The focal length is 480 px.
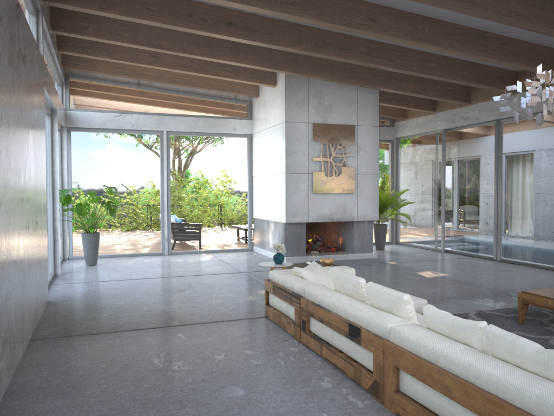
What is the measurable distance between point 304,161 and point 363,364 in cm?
619

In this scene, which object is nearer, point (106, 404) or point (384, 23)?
point (106, 404)

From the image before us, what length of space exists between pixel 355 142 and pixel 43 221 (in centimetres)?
601

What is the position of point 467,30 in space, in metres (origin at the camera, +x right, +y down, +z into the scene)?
(2.69, -2.51, 6.80)

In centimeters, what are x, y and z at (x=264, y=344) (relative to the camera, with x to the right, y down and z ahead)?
(-11, 122, 429)

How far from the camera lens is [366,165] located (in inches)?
381

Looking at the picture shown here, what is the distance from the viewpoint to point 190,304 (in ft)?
19.1

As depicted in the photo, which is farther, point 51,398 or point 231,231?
point 231,231

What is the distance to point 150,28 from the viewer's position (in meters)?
7.56

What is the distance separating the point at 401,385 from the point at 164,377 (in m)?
1.71

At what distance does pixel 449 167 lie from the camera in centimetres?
1063

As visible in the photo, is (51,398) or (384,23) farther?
(384,23)

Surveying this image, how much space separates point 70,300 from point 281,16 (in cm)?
442

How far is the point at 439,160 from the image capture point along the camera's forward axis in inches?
426

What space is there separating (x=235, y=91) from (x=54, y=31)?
4.00 meters

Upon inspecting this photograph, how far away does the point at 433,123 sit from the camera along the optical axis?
10.9 m

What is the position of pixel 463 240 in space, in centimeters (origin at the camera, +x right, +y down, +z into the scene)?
(399, 70, 1024)

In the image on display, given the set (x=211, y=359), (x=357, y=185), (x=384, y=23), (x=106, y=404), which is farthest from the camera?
(x=357, y=185)

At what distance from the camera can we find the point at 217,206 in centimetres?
1084

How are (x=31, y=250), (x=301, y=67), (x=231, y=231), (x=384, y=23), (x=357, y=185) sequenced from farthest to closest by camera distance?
(x=231, y=231) > (x=357, y=185) > (x=301, y=67) > (x=384, y=23) > (x=31, y=250)

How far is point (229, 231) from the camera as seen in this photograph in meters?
10.9

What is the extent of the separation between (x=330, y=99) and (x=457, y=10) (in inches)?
161

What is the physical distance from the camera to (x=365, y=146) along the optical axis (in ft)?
31.7
